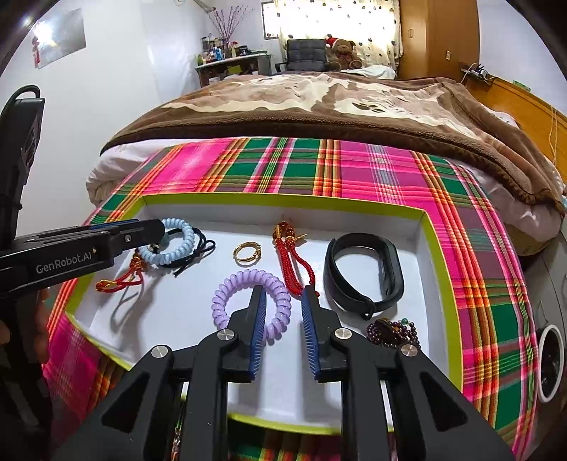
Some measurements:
Input: If I'm looking through this camera, how far away is the spot at pixel <342, 150>? Answer in a sentence.
Output: The estimated depth of the spot at pixel <342, 150> from the camera is 28.2 centimeters.
Input: In this picture, how far from the camera is the spot at pixel <332, 287>? Tell me briefly.
Output: The depth of the spot at pixel <332, 287> is 13.7 centimeters.
Input: Which sits in front relative to the camera, the spot at pixel <124, 317> or the spot at pixel <406, 156>? Answer in a sentence.
Output: Measured from the camera, the closer of the spot at pixel <124, 317> and the spot at pixel <406, 156> is the spot at pixel <124, 317>.
Input: Which is the more distant of the spot at pixel <275, 352> and the spot at pixel <140, 125>? Answer in a sentence.
Output: Of the spot at pixel <275, 352> and the spot at pixel <140, 125>, the one with the larger depth is the spot at pixel <140, 125>.
Input: Find the distance between the spot at pixel <406, 156> and the spot at pixel <275, 352>. Answer in a sentence.
Output: distance from the spot at pixel <406, 156> to the spot at pixel <275, 352> is roughly 30.0 centimeters
Input: Estimate the camera's range to the spot at pixel <187, 360>. Answer in a sentence.
Output: The spot at pixel <187, 360> lies at roughly 6.5 centimeters from the camera.
Input: Any idea how far the spot at pixel <342, 150> is from the spot at pixel <332, 287>? Answer in a sentence.
Output: The distance of the spot at pixel <342, 150> from the spot at pixel <332, 287> is about 22.0 centimeters.
